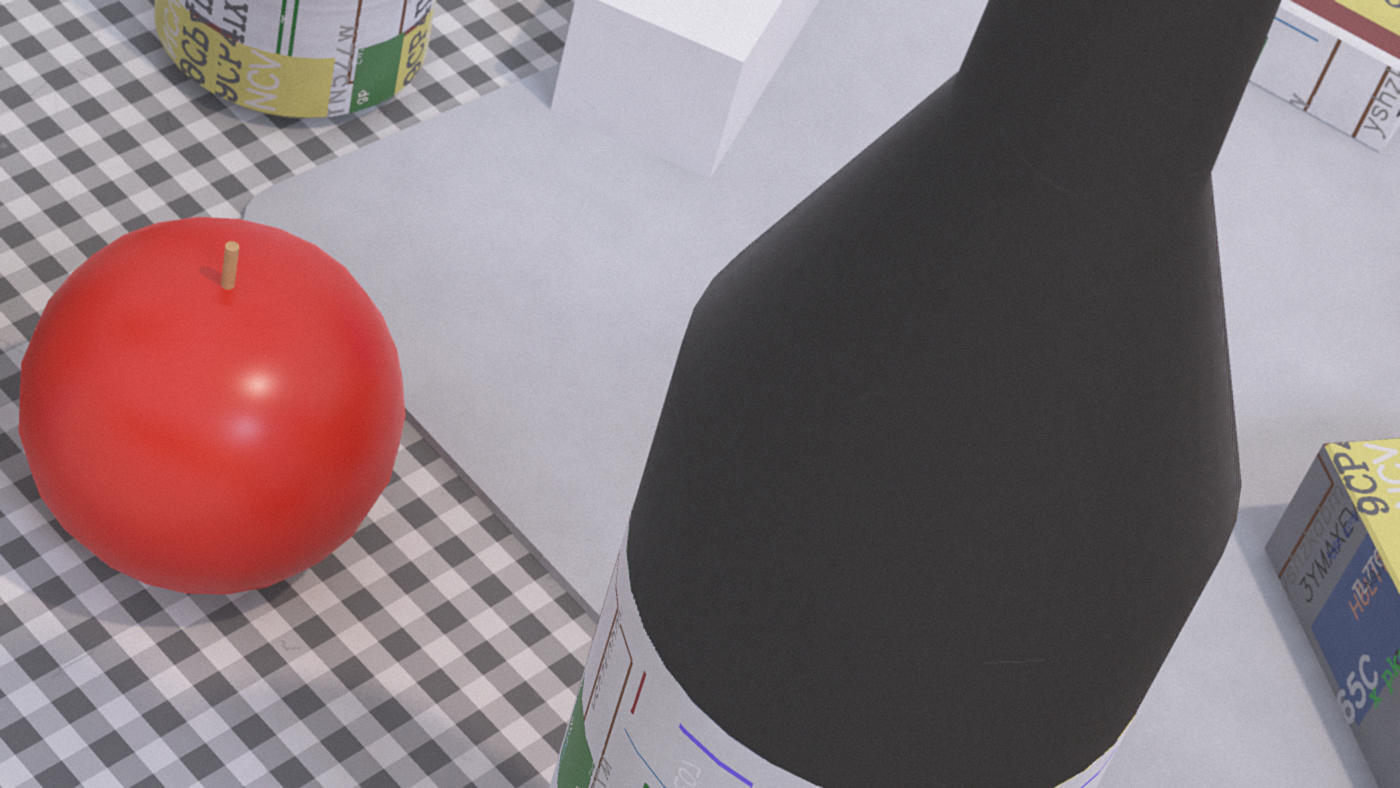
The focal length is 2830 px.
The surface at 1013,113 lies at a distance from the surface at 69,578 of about 0.291 m.
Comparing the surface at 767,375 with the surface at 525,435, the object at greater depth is the surface at 525,435.
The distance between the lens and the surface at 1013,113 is 0.317 m.
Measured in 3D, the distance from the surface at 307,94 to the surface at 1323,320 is 0.244 m.
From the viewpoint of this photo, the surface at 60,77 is 0.643 m away.
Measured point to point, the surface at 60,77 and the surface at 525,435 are 0.143 m apart.
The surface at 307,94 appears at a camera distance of 0.637 m.
